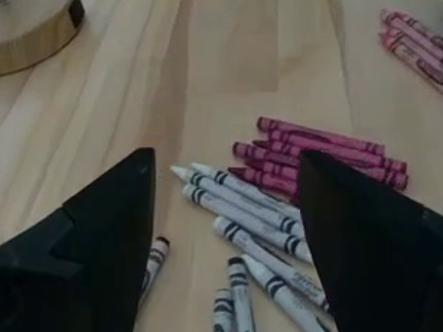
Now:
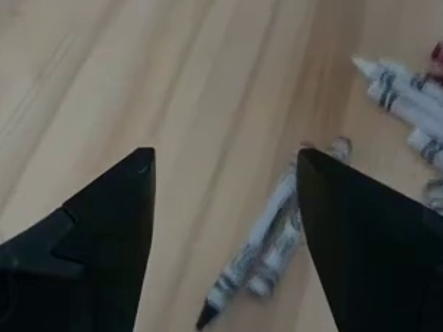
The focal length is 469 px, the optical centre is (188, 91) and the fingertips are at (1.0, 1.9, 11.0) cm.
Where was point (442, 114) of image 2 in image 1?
[238, 200]
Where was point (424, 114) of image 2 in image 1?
[225, 203]
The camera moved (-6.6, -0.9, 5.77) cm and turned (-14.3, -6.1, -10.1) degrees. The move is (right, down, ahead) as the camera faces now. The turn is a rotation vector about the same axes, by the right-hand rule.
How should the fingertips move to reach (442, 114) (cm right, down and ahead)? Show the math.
Match in image 1: (238, 200)
Lens distortion: small
Corrected for the turn = (238, 200) rotated by (14.3, 6.1, 10.1) degrees = (278, 94)
Parallax in x = 278 - 442 = -164 px
Pixels from centre = 278 - 188 = 90 px
Depth = (focal length * move right - pixels from centre * move ahead) / parallax = (469 * (-6.6) - 90 * 5.77) / (-164) = (-3095.4 - 519.3) / (-164) = -3614.7 / (-164) = 22.0 cm
Right of the camera = (x - centre x) * depth / focal length = (442 - 188) * 22.0 / 469 = 11.9 cm
Down from the camera = (y - centre y) * depth / focal length = (114 - 91) * 22.0 / 469 = 1.1 cm
Offset = (right, down, depth) - fingertips = (11.9, 1.1, 22.0) - (1.0, 1.9, 11.0) = (10.9, -0.8, 11.0) cm
Between the fingers? no
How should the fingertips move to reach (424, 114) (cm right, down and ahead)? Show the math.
Match in image 1: (225, 203)
Lens distortion: small
Corrected for the turn = (225, 203) rotated by (14.3, 6.1, 10.1) degrees = (264, 94)
Parallax in x = 264 - 424 = -160 px
Pixels from centre = 264 - 188 = 76 px
Depth = (focal length * move right - pixels from centre * move ahead) / parallax = (469 * (-6.6) - 76 * 5.77) / (-160) = (-3095.4 - 438.52) / (-160) = -3533.92 / (-160) = 22.1 cm
Right of the camera ~ 11.3 cm
Down from the camera ~ 1.1 cm
Offset = (right, down, depth) - fingertips = (11.3, 1.1, 22.1) - (1.0, 1.9, 11.0) = (10.3, -0.8, 11.1) cm
Between the fingers? no
